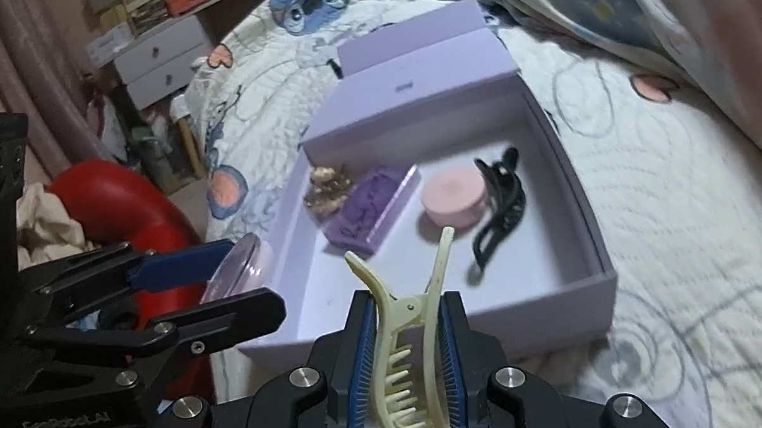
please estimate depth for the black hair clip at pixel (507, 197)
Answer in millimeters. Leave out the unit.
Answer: 268
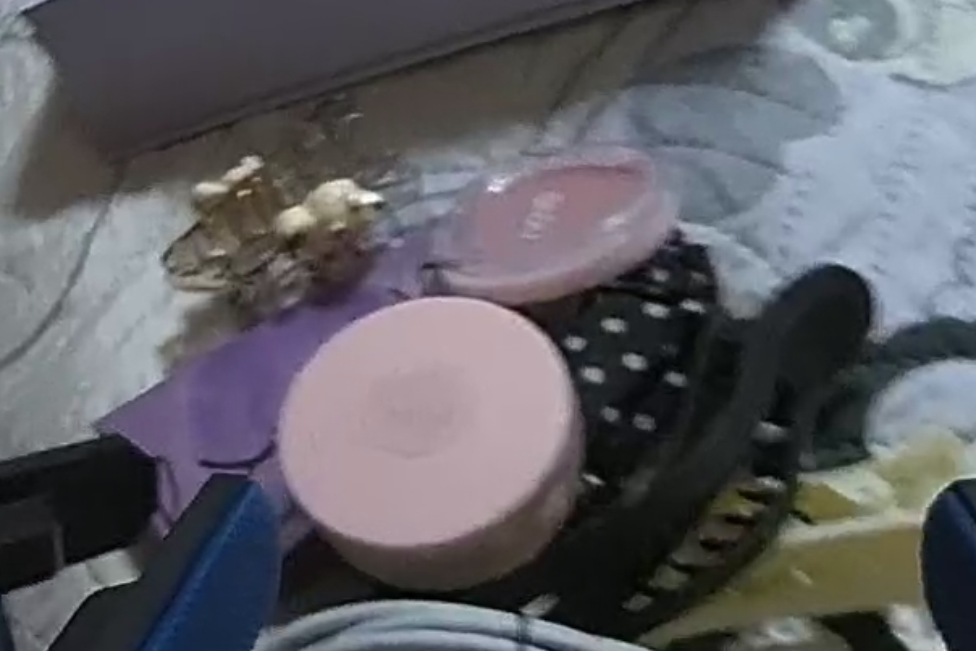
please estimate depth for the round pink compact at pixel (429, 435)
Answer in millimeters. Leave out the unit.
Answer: 155
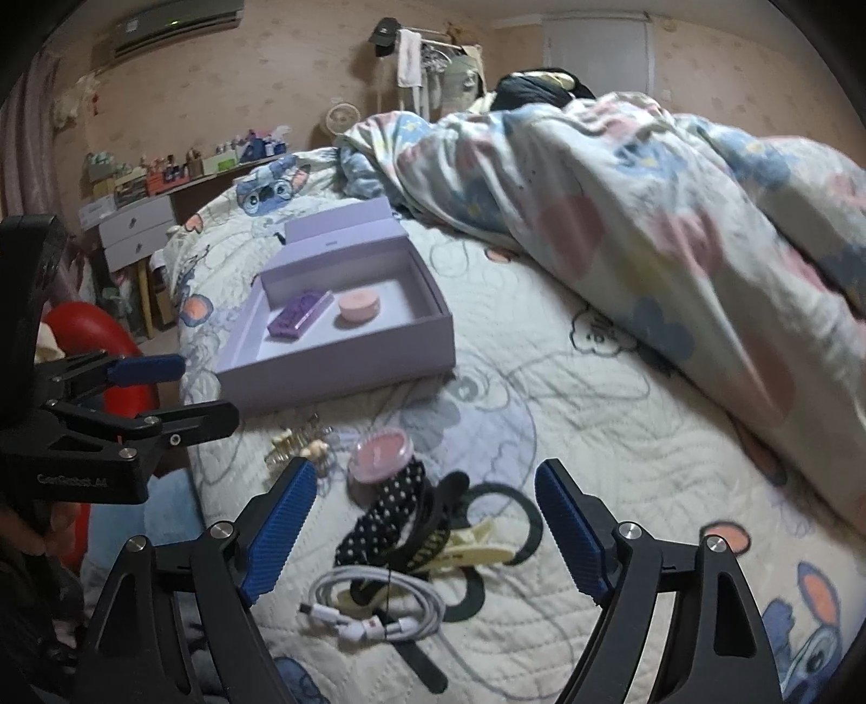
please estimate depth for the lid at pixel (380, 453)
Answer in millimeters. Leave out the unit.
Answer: 240
